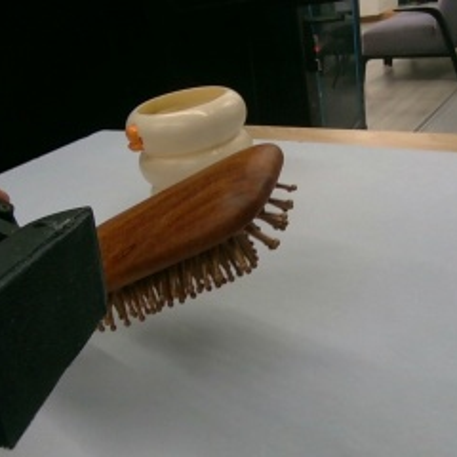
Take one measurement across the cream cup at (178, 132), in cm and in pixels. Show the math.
Real size ≈ 9.4 cm
Edge pixels: (139, 152), (242, 102)
Size in pixels = √((242 − 139)² + (152 − 102)²) = 114 px
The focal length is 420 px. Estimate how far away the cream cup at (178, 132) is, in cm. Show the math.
Distance from the camera = focal length × real size ÷ size in pixels = 420 × 9.4 ÷ 114 = 34.6 cm
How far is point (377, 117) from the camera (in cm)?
269.8
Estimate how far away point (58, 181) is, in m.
0.53
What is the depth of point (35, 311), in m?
0.07
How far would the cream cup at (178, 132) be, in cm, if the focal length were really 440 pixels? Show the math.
Distance from the camera = focal length × real size ÷ size in pixels = 440 × 9.4 ÷ 114 = 36.3 cm
